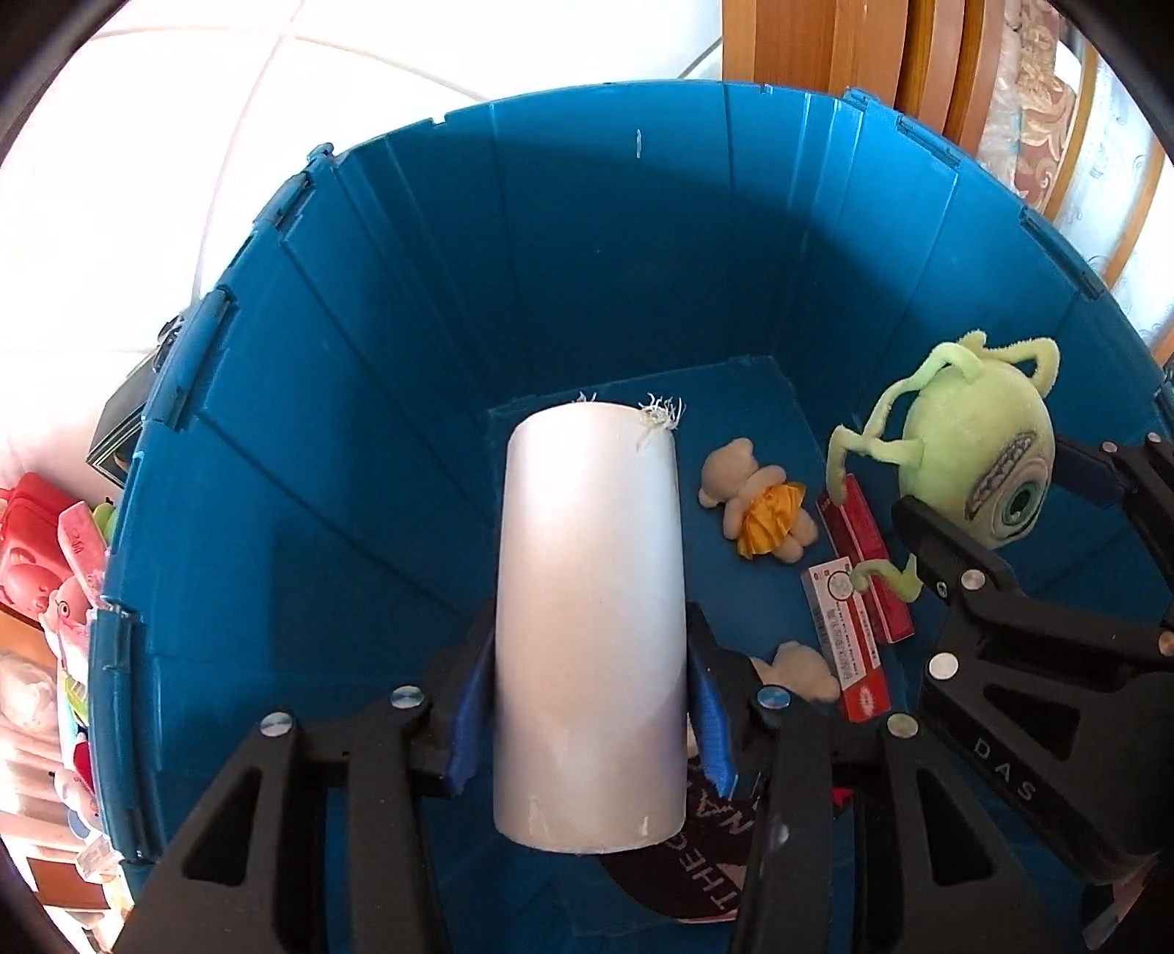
In the real world, how wide is the white cylinder, in inches?
1.6 inches
The white cylinder is how far from the camera, in inches?
3.1 inches
At what distance from the camera does the deep blue bin appear, in inches?
13.2 inches
